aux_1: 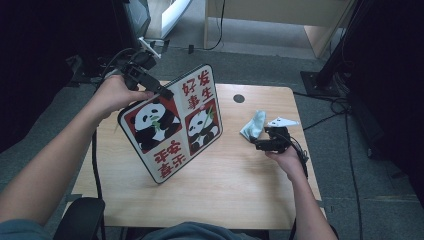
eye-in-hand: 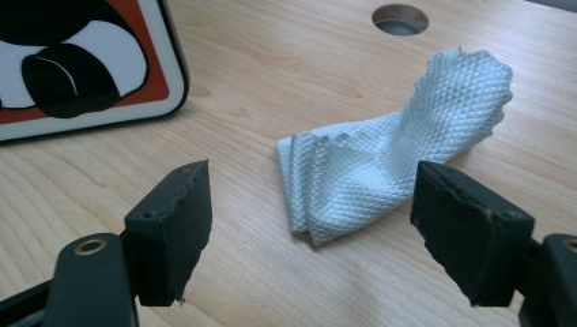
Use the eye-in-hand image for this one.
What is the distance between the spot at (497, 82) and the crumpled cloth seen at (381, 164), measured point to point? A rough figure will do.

0.06 m.

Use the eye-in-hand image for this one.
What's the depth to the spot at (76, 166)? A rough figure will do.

0.19 m.

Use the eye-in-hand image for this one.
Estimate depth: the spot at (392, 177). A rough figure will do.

0.15 m.

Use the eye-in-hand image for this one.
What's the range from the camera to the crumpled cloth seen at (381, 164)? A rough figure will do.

0.16 m.

